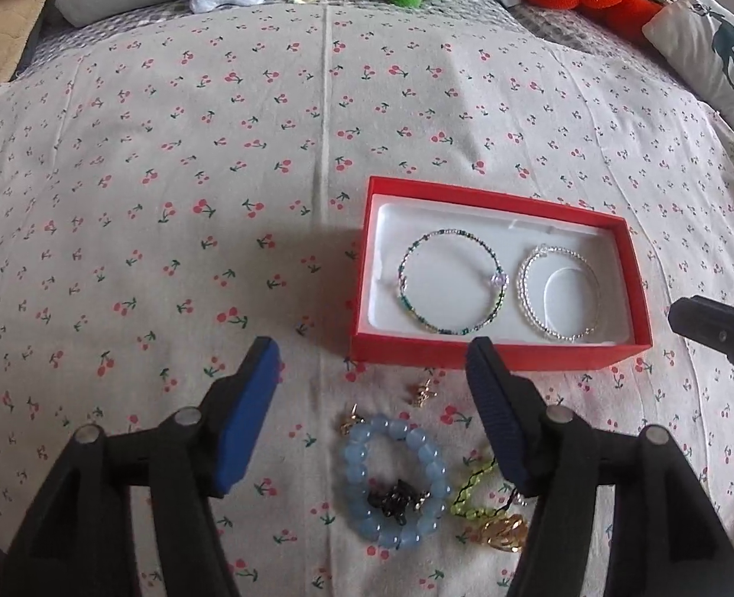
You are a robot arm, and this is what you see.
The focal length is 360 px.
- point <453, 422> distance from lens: 19.8 cm
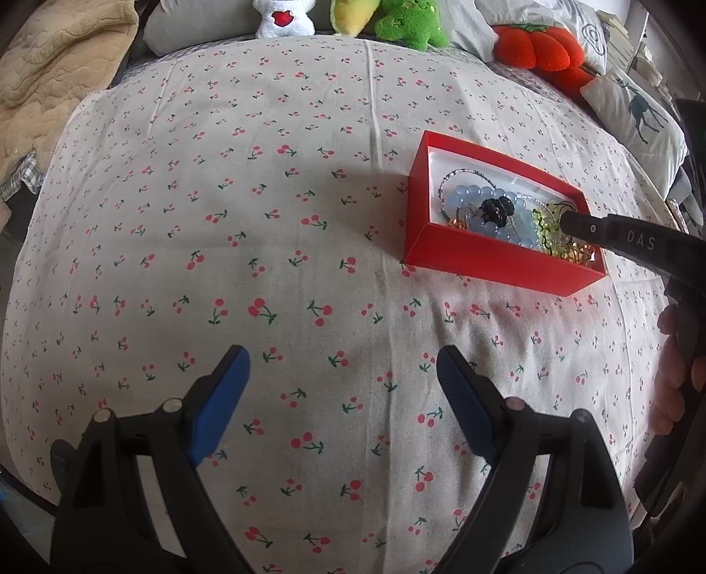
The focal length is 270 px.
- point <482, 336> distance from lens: 17.4 cm
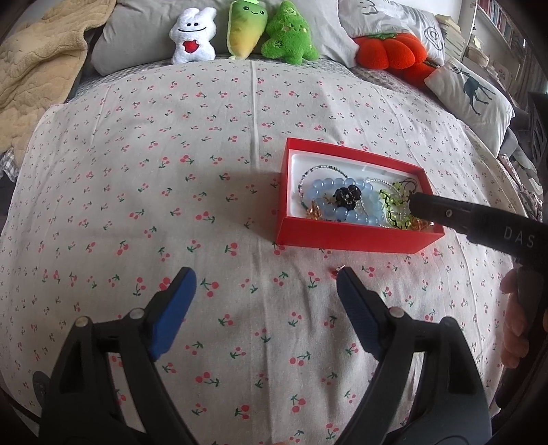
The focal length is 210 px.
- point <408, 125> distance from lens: 34.6 cm
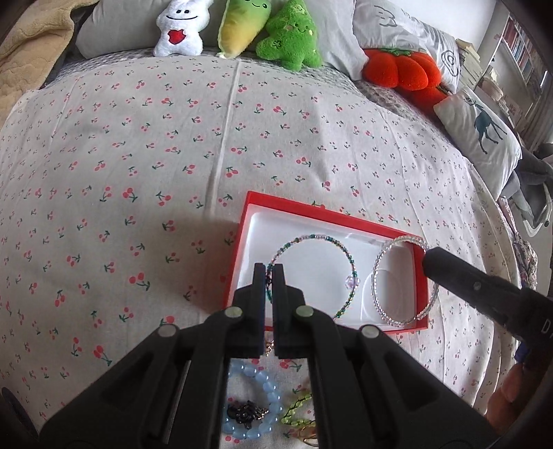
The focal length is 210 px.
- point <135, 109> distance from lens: 22.0 cm
